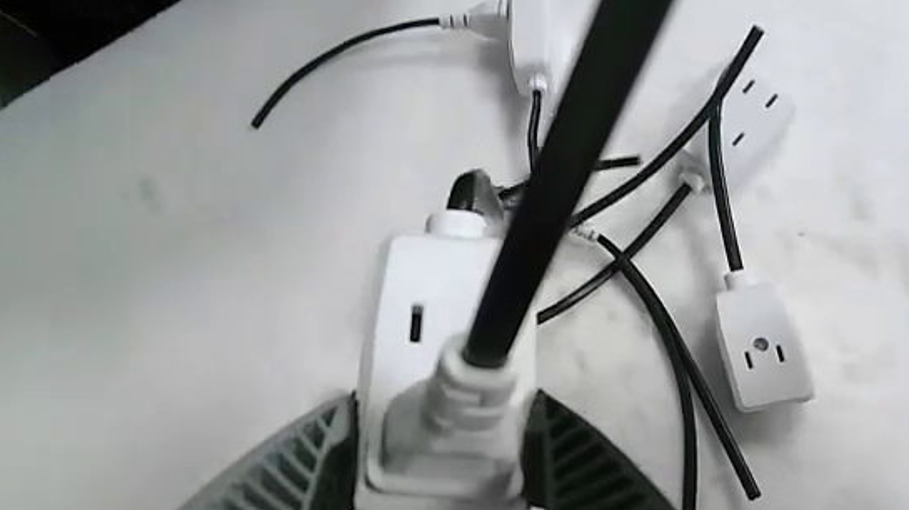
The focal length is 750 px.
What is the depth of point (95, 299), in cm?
43.2
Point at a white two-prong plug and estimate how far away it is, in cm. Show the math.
Pixel: (763, 354)
Opposite edges: (740, 272), (776, 403)
Size in pixels = √((776 - 740)² + (403 - 272)²) = 136 px
Actual size ≈ 5.7 cm
Depth = focal length × actual size / size in pixels = 750 × 5.7 / 136 = 31.4 cm
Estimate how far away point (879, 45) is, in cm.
34.4
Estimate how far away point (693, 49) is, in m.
0.370
